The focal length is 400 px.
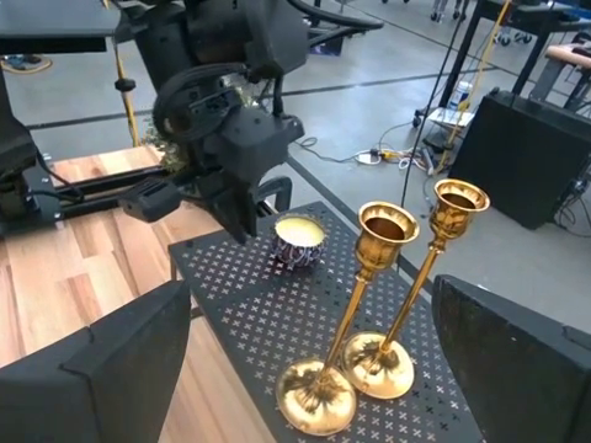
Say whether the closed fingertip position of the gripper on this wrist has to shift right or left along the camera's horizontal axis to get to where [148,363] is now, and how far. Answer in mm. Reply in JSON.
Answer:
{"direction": "left", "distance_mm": 34}

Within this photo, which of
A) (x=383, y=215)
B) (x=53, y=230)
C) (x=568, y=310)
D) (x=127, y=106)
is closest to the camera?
(x=383, y=215)

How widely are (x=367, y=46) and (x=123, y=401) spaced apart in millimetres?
5147

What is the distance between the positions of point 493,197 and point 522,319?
2.56 metres

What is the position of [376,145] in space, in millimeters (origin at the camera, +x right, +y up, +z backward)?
(560, 529, -2827)

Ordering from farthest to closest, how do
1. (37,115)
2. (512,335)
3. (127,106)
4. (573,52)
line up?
(37,115) → (573,52) → (127,106) → (512,335)

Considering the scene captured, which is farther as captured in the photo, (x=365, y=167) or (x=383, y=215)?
(x=365, y=167)

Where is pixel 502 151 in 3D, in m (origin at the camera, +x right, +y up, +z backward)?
(1.141, 0.383, -2.250)

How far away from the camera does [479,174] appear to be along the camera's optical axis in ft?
7.86

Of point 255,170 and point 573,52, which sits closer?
point 255,170

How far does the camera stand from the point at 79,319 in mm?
505

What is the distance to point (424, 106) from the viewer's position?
3.49 meters

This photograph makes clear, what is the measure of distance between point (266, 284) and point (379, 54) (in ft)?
15.13

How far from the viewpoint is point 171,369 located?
8.7cm

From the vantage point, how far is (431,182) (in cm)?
254.9

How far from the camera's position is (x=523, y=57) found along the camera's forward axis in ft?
15.78

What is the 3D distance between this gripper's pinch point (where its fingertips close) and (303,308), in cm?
30.7

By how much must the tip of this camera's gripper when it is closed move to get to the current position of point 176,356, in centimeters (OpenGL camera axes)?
(-3.3, -1.2, 1.9)

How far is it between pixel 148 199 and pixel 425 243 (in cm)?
194.8

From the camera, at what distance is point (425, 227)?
2.19 metres

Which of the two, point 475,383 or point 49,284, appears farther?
point 49,284

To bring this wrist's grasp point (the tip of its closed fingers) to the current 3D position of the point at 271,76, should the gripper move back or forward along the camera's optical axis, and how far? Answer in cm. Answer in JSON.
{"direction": "forward", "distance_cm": 17.2}

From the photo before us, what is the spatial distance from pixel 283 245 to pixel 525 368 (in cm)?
36.4

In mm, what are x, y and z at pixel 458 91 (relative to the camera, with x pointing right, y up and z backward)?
(1244, 992, -3108)

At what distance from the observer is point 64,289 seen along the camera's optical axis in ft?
1.76

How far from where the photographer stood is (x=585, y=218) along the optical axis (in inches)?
96.94

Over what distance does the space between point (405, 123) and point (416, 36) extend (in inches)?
110.26
